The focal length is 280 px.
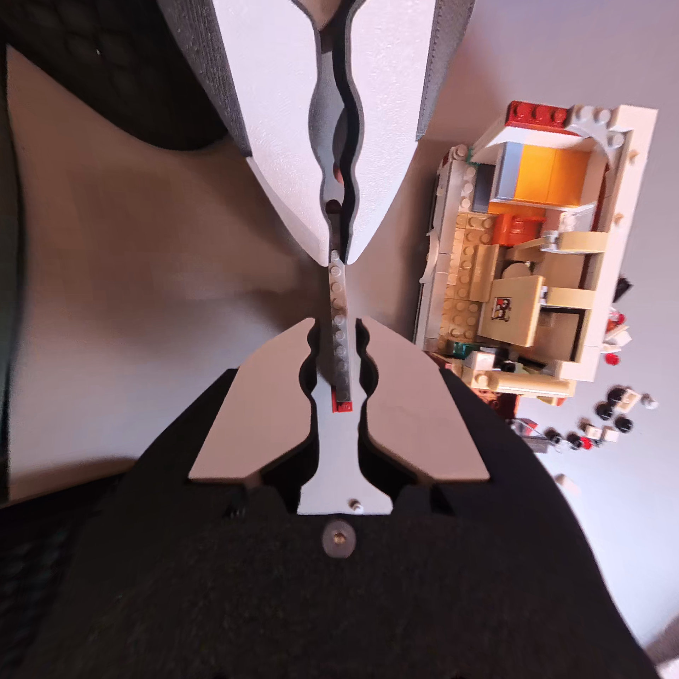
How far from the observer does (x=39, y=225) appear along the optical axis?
170 millimetres

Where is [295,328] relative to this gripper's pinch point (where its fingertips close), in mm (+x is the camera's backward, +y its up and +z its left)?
(27, -4, 18)

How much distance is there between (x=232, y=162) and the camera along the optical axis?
0.560 ft

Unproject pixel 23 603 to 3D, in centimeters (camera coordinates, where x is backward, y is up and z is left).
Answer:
(-18.2, -16.8, 20.2)

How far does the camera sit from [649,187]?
0.18m

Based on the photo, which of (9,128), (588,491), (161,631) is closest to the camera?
(161,631)

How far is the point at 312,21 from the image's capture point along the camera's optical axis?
0.267ft

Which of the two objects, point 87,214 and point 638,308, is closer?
point 87,214

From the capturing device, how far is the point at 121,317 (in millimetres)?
180

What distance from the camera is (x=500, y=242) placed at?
15.7 cm

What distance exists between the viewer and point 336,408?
15.8 cm

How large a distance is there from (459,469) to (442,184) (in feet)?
0.51

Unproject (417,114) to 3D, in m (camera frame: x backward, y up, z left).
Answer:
(-0.101, 0.080, -0.028)

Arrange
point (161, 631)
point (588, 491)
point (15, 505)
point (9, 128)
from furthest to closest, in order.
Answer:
point (588, 491), point (15, 505), point (9, 128), point (161, 631)

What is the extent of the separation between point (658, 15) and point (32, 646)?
1.823 ft

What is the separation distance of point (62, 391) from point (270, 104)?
8.35 inches

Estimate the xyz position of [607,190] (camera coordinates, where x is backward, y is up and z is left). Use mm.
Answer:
(-123, 64, -116)

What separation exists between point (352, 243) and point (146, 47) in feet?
0.48

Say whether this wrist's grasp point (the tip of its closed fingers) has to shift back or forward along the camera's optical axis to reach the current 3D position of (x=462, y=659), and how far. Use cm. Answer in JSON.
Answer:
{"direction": "back", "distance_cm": 10.6}

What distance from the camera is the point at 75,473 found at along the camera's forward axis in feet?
0.63

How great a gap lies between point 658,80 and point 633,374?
0.19 meters

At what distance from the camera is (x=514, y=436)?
0.238ft

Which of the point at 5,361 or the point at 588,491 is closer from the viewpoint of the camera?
the point at 5,361

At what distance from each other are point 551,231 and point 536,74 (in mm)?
125

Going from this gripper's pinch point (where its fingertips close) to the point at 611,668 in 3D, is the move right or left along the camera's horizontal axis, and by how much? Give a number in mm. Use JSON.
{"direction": "right", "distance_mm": 36}

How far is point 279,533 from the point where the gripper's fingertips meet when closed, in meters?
0.10
